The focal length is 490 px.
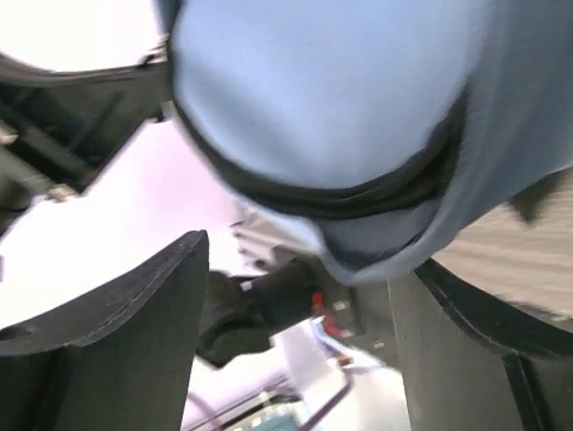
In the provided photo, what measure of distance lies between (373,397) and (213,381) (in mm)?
387

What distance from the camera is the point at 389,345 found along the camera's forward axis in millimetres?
422

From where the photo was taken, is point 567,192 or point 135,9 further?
point 135,9

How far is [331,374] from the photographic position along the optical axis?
61.3 cm

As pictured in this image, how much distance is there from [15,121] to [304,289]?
0.317m

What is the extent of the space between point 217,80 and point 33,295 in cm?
59.9

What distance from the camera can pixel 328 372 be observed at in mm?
628

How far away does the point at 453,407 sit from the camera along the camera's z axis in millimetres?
85

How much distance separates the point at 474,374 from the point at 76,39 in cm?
76.7

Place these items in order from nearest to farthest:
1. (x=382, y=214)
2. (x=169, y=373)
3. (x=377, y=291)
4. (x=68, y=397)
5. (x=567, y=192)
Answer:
(x=68, y=397) < (x=169, y=373) < (x=382, y=214) < (x=567, y=192) < (x=377, y=291)

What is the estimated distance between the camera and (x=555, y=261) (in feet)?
0.740

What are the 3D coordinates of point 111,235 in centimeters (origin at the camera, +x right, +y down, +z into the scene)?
(-25.9, 2.8, 74.4)

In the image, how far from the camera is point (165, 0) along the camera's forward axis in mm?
288

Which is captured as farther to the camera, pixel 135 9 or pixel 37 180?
pixel 135 9

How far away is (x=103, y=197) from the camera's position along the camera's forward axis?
73.5 cm

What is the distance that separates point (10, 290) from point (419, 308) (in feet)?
2.402

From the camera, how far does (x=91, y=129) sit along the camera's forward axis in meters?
0.304

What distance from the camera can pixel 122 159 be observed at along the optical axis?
739 millimetres

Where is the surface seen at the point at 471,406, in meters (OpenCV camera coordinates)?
(0.029, 0.029, 0.076)

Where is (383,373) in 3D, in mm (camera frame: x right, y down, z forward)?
(91, 147, 464)

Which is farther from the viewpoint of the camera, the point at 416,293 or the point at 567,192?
the point at 567,192

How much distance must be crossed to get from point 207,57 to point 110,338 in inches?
8.09

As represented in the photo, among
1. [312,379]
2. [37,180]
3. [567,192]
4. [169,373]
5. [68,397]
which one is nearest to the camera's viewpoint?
[68,397]
